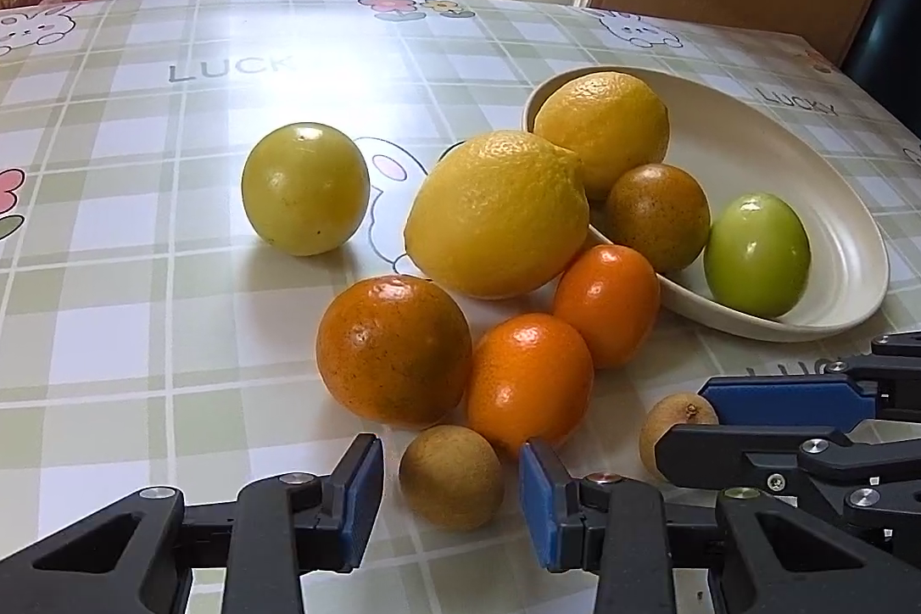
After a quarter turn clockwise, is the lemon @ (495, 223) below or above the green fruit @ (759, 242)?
Above
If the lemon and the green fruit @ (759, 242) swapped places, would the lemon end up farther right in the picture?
Yes
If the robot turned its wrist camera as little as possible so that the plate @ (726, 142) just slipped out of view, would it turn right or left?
Left
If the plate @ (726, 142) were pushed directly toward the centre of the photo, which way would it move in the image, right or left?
Left
